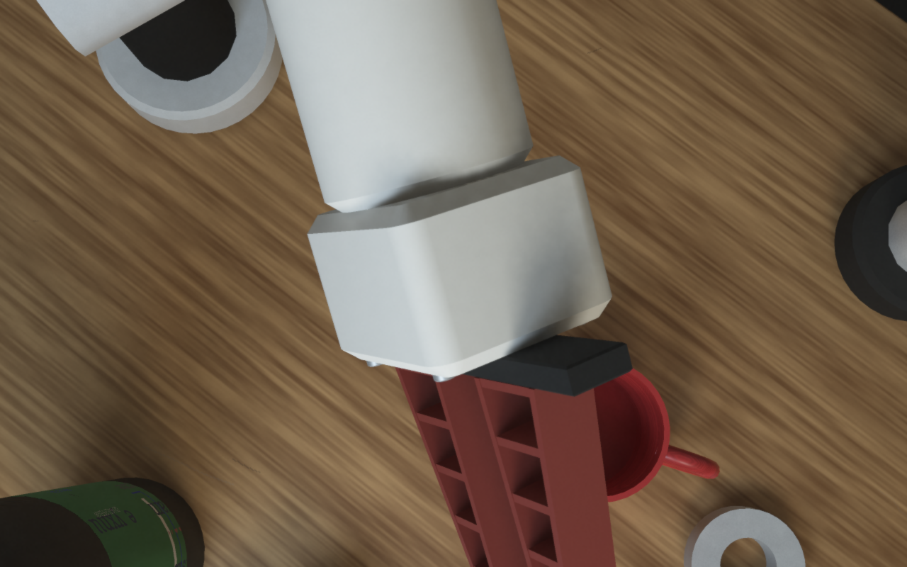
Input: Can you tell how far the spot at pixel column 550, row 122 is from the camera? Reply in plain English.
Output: The spot at pixel column 550, row 122 sits 24.3 in from the camera.
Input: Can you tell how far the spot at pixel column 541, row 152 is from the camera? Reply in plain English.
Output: The spot at pixel column 541, row 152 sits 24.2 in from the camera.
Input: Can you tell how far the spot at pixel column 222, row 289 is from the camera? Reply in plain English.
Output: The spot at pixel column 222, row 289 sits 23.7 in from the camera.
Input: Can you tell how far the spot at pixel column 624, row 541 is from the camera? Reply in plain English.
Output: The spot at pixel column 624, row 541 sits 22.9 in from the camera.
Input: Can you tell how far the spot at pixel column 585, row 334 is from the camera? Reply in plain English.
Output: The spot at pixel column 585, row 334 sits 23.6 in from the camera.
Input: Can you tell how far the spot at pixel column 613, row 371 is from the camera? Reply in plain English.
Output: The spot at pixel column 613, row 371 sits 7.4 in from the camera.
